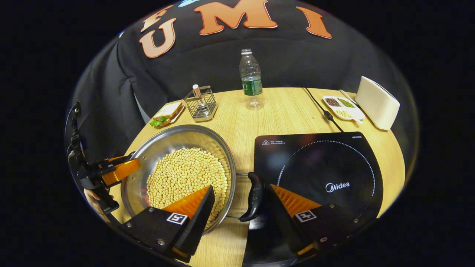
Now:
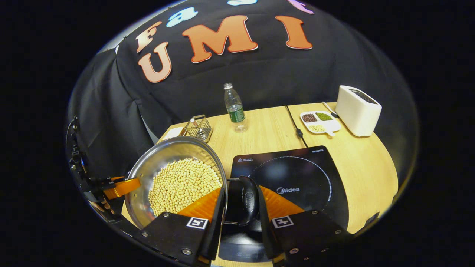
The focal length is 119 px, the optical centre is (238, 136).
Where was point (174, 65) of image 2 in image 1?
[179, 38]
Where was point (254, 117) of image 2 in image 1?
[269, 95]
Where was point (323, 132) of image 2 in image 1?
[350, 118]
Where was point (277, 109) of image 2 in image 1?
[294, 90]
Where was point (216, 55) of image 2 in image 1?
[230, 28]
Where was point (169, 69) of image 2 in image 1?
[171, 42]
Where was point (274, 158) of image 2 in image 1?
[315, 142]
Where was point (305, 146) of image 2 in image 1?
[339, 130]
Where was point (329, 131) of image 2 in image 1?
[356, 118]
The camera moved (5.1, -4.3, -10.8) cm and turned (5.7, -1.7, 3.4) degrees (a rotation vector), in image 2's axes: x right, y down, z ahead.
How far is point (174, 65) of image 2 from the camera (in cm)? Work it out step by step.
In image 1: (179, 38)
Lens distortion: too large to triangulate
Estimated depth ≈ 50.0 cm
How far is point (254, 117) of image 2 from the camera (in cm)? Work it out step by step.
In image 1: (269, 95)
Lens distortion: too large to triangulate
Estimated depth ≈ 56.8 cm
